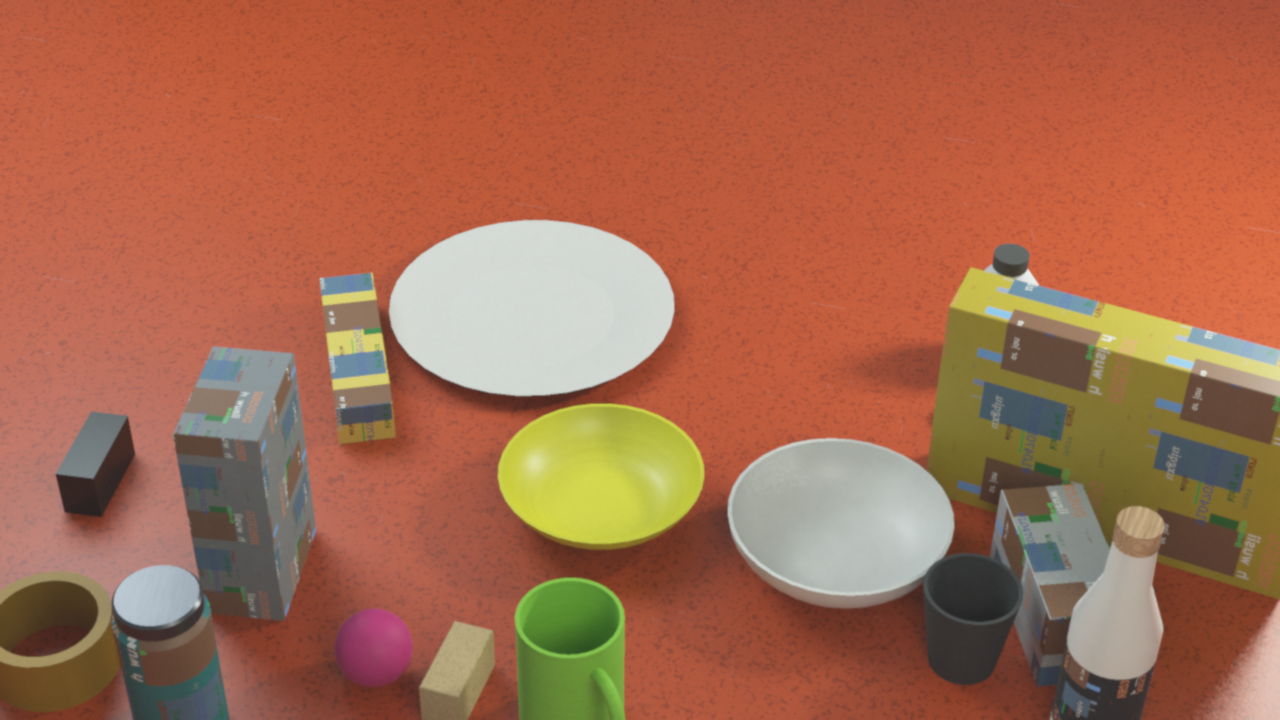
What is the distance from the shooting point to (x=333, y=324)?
1754 millimetres

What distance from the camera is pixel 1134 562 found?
1.302 m

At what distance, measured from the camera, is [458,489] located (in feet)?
5.422

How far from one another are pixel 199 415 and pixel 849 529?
0.519 metres

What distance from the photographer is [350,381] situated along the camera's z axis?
5.563 ft

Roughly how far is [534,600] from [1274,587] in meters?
0.580

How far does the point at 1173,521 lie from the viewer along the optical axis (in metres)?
1.565

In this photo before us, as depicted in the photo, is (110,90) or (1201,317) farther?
(110,90)

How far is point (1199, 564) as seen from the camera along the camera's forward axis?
5.179ft

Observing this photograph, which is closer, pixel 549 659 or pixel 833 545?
pixel 549 659

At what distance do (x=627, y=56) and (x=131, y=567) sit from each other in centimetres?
86.2

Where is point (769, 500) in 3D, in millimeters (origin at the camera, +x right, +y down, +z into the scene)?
(103, 112, 1620)

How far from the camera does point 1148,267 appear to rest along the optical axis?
189.6cm

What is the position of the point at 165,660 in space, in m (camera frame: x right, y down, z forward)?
(-0.319, 0.202, 1.362)

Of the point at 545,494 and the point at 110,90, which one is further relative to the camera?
the point at 110,90

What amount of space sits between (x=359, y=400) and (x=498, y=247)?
27.4 centimetres

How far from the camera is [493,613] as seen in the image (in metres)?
1.547
